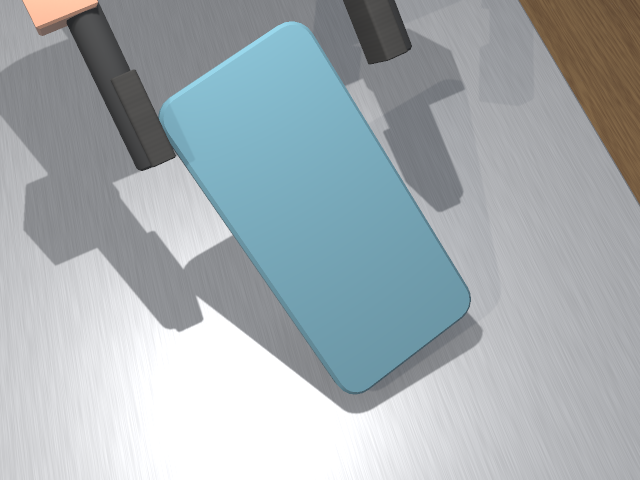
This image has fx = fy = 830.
Question: Is pixel x=217, y=19 further away from the camera than pixel x=215, y=97?
A. Yes
B. No
Answer: A. Yes

Question: Estimate the camera's range to the phone @ x=316, y=205.
A. 53.2 cm
B. 82.5 cm
C. 127.9 cm
D. 34.3 cm
Answer: D. 34.3 cm

Question: what depth is pixel x=275, y=163 at
A. 23.4 cm
B. 33.6 cm
C. 48.2 cm
Answer: B. 33.6 cm

